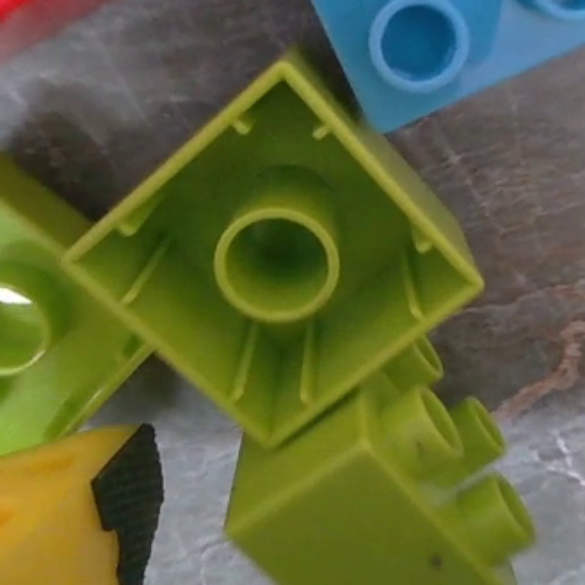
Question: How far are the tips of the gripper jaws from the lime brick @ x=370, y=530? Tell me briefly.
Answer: From the end effector fingertips to the lime brick @ x=370, y=530 it is 2.0 centimetres.

